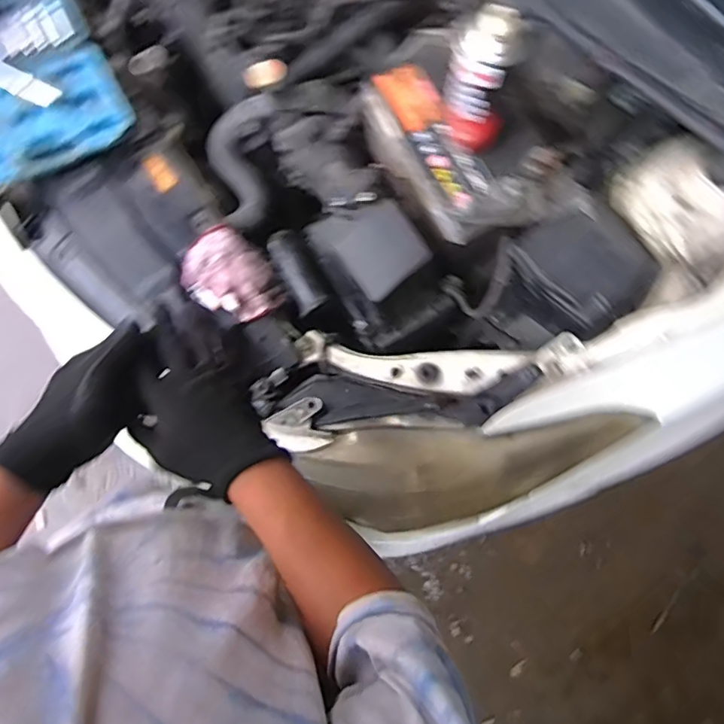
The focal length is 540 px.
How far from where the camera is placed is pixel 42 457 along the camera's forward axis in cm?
42.2

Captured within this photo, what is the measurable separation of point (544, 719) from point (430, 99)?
1366mm

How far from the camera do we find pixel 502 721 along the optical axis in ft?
4.208

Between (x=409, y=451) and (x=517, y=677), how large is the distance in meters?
0.939

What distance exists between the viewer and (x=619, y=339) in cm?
62.9

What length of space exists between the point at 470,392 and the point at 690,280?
287mm

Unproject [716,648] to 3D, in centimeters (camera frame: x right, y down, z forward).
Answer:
(83.0, 67.1, 126.0)

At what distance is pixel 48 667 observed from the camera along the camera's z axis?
260 millimetres

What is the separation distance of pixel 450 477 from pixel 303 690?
347 mm

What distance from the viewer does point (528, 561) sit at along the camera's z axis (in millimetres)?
1295

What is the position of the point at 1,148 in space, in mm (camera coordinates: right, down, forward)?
(-516, -305, 769)

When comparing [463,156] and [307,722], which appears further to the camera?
[463,156]

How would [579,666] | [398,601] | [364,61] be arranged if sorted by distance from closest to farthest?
[398,601] → [364,61] → [579,666]

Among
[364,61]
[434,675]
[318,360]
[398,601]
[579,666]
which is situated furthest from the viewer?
[579,666]

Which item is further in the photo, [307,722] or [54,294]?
[54,294]

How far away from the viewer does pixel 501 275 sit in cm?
68.9

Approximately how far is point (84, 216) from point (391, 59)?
50.0 cm

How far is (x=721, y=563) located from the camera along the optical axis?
1368 millimetres

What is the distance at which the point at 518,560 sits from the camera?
130.1cm

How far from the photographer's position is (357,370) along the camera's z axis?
73.7 centimetres

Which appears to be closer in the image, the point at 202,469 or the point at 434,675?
the point at 434,675

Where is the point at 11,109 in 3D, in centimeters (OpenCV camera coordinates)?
(-51.5, -37.1, 79.0)

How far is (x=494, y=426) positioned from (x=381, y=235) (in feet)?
0.932
